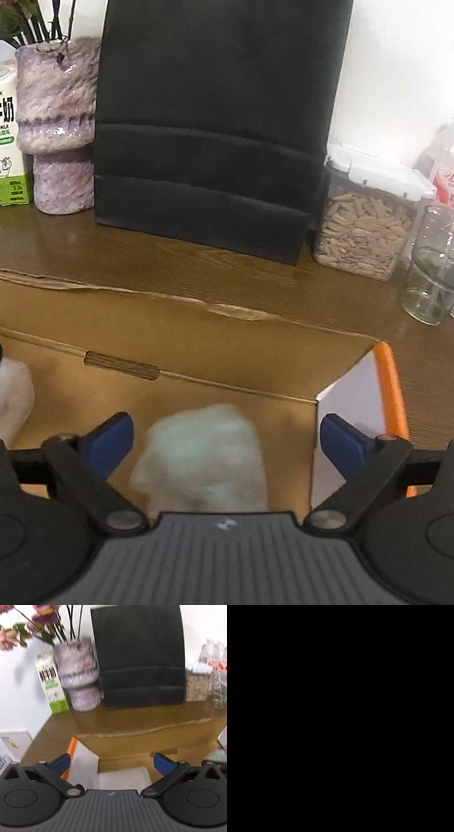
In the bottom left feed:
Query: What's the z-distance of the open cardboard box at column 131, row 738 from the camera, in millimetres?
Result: 225 millimetres or so.
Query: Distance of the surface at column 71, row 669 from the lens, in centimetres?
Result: About 35.2 centimetres from the camera.
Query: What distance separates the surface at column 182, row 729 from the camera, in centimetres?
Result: Maybe 21.7 centimetres.
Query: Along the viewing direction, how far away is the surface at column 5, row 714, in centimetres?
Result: The camera is 65.1 centimetres from the surface at column 5, row 714.
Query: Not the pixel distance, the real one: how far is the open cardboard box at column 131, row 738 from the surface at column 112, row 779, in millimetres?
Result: Straight line: 80 millimetres.
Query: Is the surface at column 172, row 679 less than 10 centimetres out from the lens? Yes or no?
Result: No
